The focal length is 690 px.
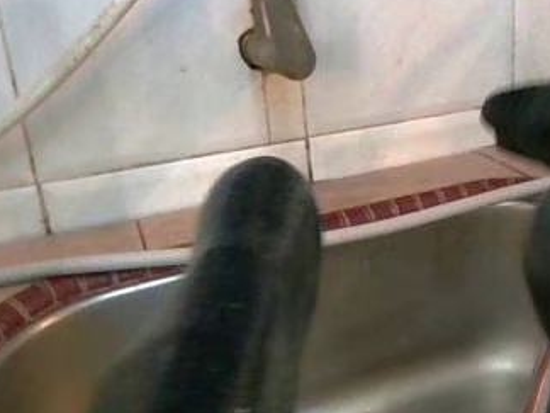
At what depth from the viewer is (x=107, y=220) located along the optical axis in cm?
49.8

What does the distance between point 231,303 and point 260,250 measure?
1.1 cm

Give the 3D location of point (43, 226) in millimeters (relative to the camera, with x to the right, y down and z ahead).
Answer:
(-155, 13, 487)

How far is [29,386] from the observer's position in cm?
38.3

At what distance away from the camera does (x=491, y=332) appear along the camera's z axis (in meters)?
0.506

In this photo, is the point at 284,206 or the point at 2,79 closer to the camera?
the point at 284,206

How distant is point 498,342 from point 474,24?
0.256 m

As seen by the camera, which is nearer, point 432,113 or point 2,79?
point 2,79

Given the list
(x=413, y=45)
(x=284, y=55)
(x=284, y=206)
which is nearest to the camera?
(x=284, y=206)

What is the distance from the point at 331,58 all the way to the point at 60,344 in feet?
0.887

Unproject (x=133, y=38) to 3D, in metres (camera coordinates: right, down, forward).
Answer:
(-0.094, -0.112, 0.468)

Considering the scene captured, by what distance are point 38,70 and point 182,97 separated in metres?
0.092

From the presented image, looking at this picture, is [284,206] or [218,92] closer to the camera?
[284,206]

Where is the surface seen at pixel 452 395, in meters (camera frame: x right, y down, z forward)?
(0.130, 0.140, 0.497)

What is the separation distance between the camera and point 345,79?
521 mm

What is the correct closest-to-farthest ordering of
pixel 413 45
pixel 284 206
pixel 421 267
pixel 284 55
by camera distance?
1. pixel 284 206
2. pixel 284 55
3. pixel 421 267
4. pixel 413 45

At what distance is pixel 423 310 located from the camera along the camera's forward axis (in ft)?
1.602

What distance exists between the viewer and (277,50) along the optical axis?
1.399 feet

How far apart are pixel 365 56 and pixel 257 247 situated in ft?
1.516

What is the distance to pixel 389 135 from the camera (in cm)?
54.5

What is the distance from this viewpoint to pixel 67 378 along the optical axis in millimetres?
405

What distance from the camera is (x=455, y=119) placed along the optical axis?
56.1cm

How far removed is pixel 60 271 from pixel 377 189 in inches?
8.87
